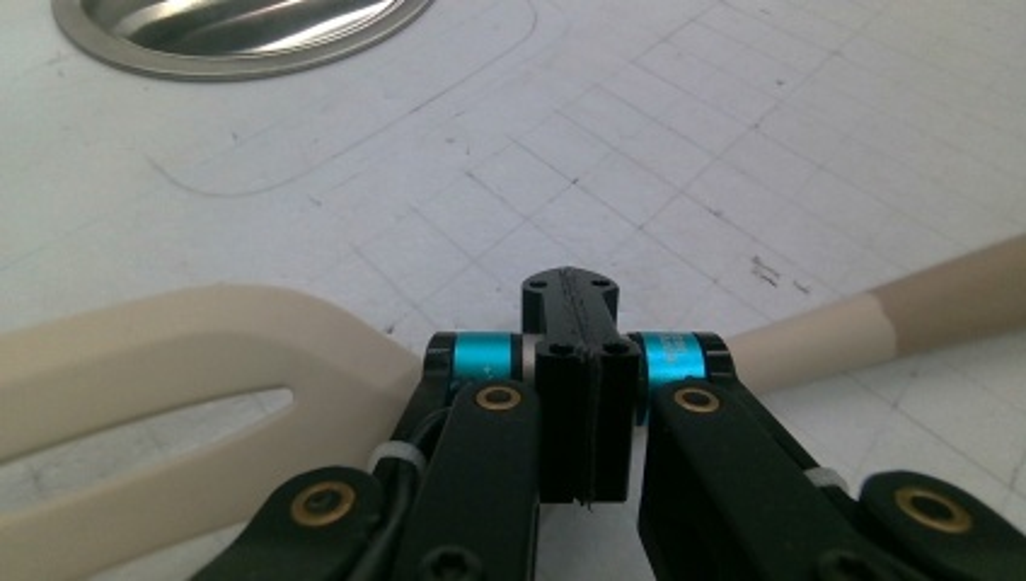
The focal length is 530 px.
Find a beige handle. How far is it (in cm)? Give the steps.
Pixel: (957, 303)
Opposite edges: (876, 289), (898, 353)
Apparent size = sqrt((898 - 876)^2 + (353 - 289)^2) = 68 px
Physical size: about 1.5 cm
Depth = focal length * physical size / apparent size = 530 * 1.5 / 68 = 11.7 cm
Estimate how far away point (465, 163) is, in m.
0.156
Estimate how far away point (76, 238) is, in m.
0.138
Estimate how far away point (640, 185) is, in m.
0.153
